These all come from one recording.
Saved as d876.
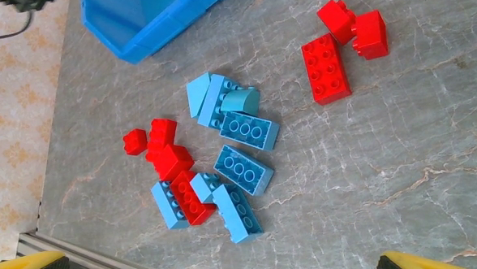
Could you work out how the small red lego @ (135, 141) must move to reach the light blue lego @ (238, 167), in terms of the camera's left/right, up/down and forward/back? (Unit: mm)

Right: 150mm, down: 31mm and back: 123mm.

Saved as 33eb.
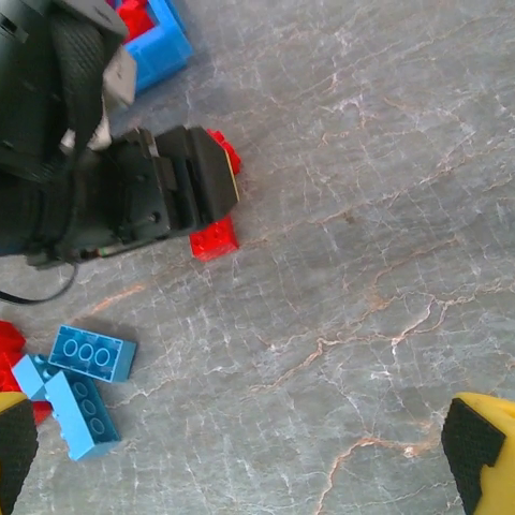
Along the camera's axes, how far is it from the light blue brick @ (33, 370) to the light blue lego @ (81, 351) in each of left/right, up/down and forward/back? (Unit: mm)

Right: 36mm, up: 15mm and forward: 3mm.

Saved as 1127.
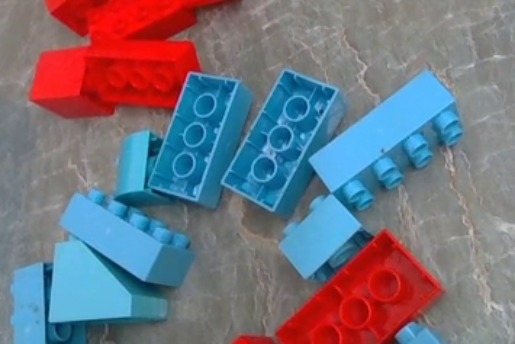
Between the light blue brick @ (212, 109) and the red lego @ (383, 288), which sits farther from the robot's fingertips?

The light blue brick.

